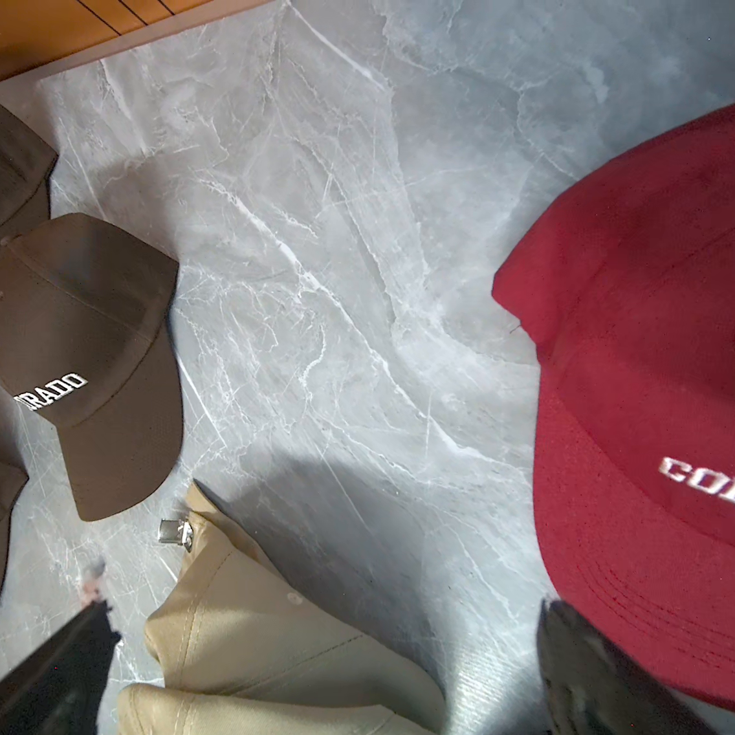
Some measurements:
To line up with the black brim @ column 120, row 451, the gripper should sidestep left.
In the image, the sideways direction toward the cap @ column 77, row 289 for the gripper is left.
